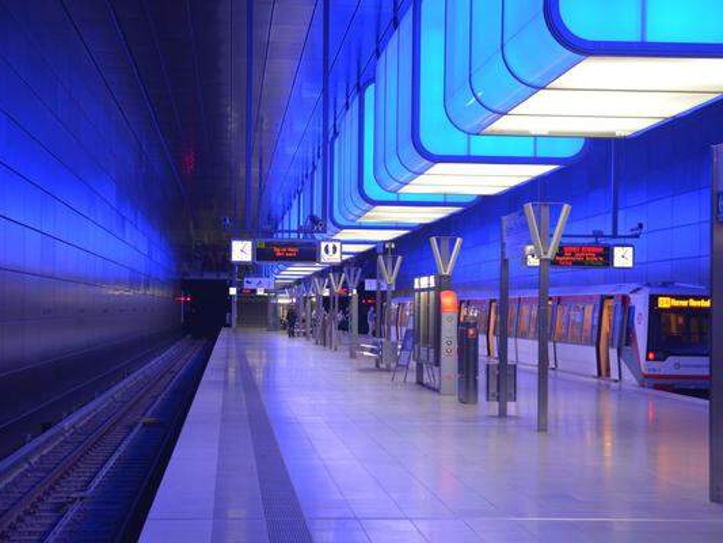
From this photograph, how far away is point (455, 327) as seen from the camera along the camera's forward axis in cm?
1999

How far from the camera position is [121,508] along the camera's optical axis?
12.2 m

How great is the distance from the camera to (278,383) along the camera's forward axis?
910 inches

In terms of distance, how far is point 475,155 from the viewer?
797 inches

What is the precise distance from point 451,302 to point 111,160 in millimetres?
13935

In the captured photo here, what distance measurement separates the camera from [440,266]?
68.0 feet

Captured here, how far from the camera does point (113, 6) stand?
2295cm

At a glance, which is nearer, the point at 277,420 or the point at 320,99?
the point at 277,420

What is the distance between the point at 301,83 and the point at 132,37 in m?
5.74

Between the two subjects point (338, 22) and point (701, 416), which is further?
point (338, 22)

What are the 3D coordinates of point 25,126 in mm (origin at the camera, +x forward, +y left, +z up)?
(16923, 5127, 2202)

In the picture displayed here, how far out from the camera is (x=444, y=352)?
20.4 meters

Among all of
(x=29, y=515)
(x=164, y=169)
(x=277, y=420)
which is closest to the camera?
(x=29, y=515)

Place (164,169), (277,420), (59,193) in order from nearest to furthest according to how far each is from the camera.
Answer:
(277,420) < (59,193) < (164,169)

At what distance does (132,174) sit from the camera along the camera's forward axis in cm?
3641

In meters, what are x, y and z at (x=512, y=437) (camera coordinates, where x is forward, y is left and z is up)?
(13.38, -1.82, -2.01)

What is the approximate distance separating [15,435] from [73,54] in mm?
9525

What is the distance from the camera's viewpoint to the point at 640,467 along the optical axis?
36.4 feet

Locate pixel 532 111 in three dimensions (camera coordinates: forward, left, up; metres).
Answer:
(14.75, -2.28, 2.13)

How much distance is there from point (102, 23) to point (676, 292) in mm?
14171

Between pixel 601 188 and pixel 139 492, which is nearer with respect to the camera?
pixel 139 492

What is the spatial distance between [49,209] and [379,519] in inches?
513

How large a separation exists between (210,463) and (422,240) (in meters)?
44.7
